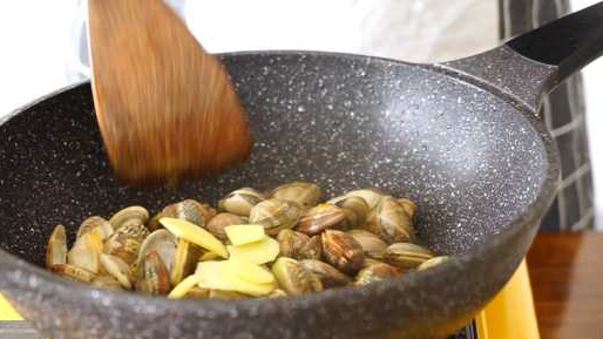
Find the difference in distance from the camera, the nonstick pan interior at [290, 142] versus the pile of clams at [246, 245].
11.3 cm
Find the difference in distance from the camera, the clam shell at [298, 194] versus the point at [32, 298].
22.0 cm
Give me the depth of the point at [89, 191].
73.6 cm
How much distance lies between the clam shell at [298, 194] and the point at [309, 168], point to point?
3.9 cm
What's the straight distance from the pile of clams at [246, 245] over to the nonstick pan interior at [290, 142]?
13.1 cm
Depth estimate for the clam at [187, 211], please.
70.1 cm
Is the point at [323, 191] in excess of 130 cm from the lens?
No
